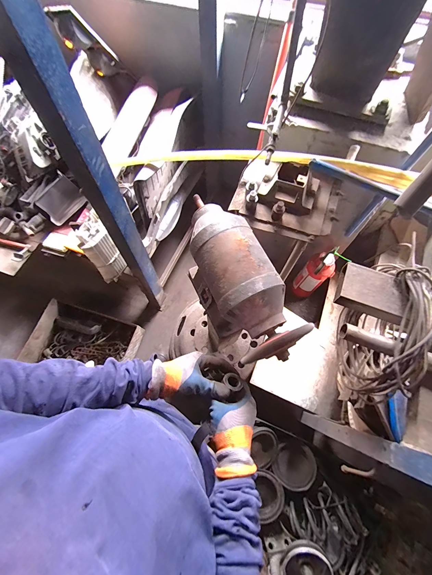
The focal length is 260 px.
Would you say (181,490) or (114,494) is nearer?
(114,494)

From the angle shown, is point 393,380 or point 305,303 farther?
point 305,303

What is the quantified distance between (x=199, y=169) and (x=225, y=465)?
141.0cm

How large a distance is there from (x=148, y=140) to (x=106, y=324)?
3.388 feet

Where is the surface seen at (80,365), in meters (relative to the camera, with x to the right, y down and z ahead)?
(-0.216, 0.124, 0.412)

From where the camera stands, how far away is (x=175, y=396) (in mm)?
1189

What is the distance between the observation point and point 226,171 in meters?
1.709

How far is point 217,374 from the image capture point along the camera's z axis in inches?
19.29

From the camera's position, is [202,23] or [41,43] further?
[202,23]

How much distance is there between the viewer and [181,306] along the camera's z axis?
1.569 meters

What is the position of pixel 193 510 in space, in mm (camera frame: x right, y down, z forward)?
(-29, 280, 324)

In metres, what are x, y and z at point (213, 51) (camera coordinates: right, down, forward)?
(-0.010, -1.041, 1.136)

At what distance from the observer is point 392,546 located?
112.5cm

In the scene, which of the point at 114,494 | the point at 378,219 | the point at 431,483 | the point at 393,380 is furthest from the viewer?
the point at 378,219

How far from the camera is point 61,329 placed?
4.939ft

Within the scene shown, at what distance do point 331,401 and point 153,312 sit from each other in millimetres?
1091

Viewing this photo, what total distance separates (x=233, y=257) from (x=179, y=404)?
958 mm

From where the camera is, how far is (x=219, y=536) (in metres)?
0.354

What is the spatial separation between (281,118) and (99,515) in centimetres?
90.2

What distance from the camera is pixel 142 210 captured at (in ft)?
3.934

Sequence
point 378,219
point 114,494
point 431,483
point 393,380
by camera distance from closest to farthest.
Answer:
point 114,494
point 431,483
point 393,380
point 378,219

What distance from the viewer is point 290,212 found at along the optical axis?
85.0 cm

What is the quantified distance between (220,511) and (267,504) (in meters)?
1.045
